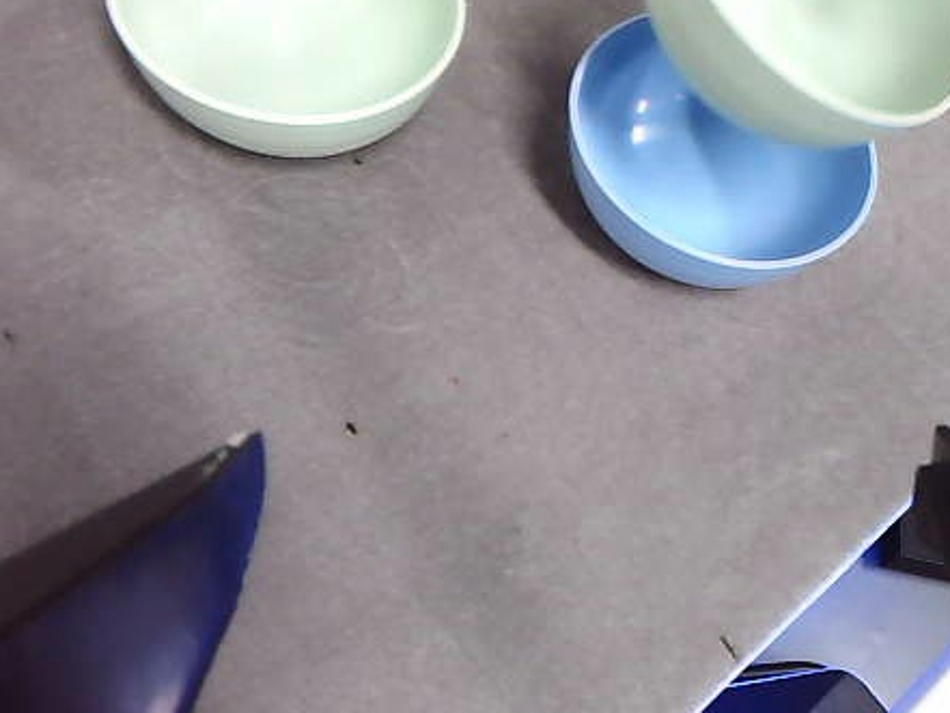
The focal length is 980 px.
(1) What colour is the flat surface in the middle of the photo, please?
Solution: Grey
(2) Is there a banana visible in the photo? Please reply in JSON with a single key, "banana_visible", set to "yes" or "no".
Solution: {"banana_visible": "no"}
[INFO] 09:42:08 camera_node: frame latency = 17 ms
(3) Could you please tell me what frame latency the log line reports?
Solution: The log line reports a frame latency of 17 ms.
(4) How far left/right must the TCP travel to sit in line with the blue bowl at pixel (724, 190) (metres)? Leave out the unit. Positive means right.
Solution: 0.059
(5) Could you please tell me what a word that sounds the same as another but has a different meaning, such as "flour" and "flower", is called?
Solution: Such a word is called a homophone.
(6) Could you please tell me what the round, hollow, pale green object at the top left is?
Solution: A bowl
